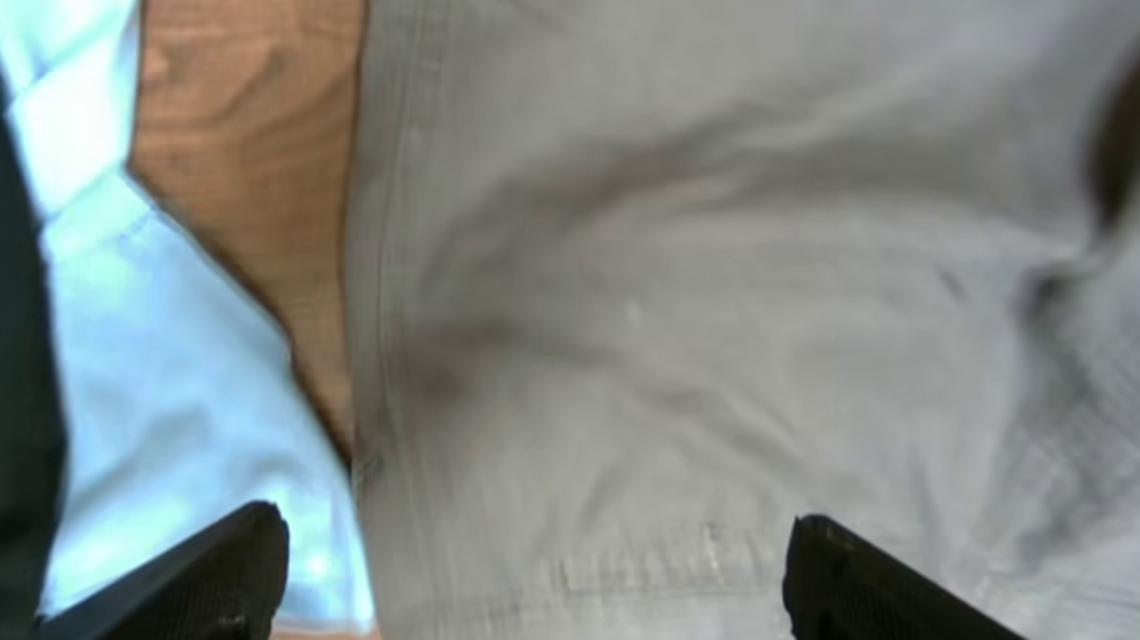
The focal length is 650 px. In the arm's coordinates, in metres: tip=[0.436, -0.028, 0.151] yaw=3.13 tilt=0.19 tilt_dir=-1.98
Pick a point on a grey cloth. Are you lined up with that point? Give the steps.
Grey cloth: at (763, 237)
Where the gripper would land: (508, 276)
Gap right in the image ≈ 0.099 m
Gap up in the image ≈ 0.015 m
Image right, in the arm's axes = (cos(yaw), sin(yaw)) = (cos(3.13), sin(3.13)) = (-1.000, 0.012)
Image up, in the arm's axes = (-sin(yaw), cos(yaw)) = (-0.012, -1.000)
Move = gap right × image right + gap up × image up = 0.099 × (-1.000, 0.012) + 0.015 × (-0.012, -1.000) = (-0.099, -0.014) m
Goal = tip + move = (0.436, -0.028) + (-0.099, -0.014) = (0.337, -0.042) m
Length of the move = √((-0.099)² + (-0.014)²) = 0.100 m
Lined up (within 0.02 m)? 0.100 ≥ 0.02, so no
